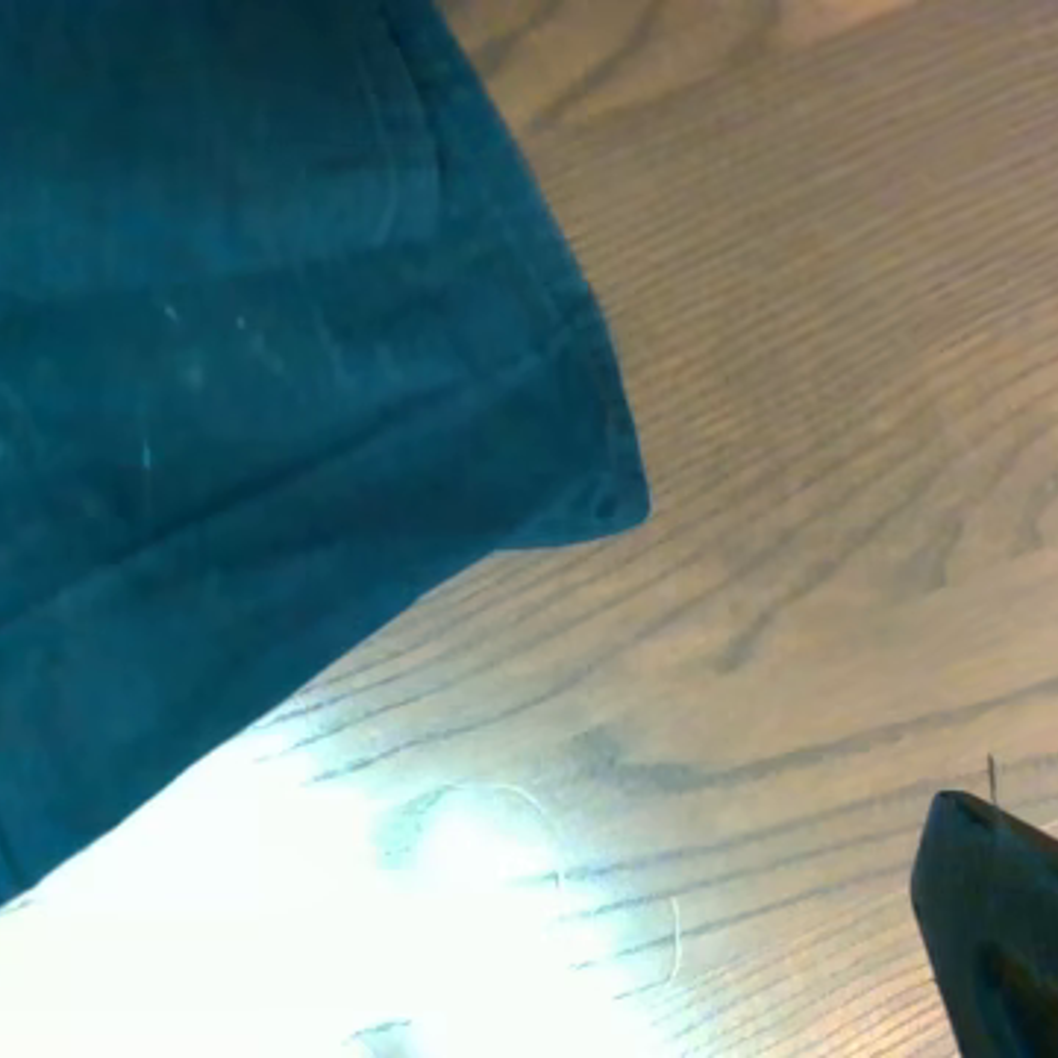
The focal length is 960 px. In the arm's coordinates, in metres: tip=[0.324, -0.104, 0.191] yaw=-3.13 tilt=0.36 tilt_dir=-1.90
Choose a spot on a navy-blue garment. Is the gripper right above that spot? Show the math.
Navy-blue garment: pixel (57, 342)
Going straight down, the gripper lands at: (362, 576)
Gap right in the image ≈ -0.090 m
Gap up in the image ≈ 0.071 m
Image right, in the arm's axes = (cos(yaw), sin(yaw)) = (cos(-3.13), sin(-3.13)) = (-1.000, -0.012)
Image up, in the arm's axes = (-sin(yaw), cos(yaw)) = (0.012, -1.000)
Move = gap right × image right + gap up × image up = -0.090 × (-1.000, -0.012) + 0.071 × (0.012, -1.000) = (0.091, -0.070) m
Target = tip + move = (0.324, -0.104) + (0.091, -0.070) = (0.415, -0.174) m
Distance to move = √(0.091² + (-0.070)²) = 0.115 m
Lined up (within 0.02 m)? 0.115 ≥ 0.02, so no
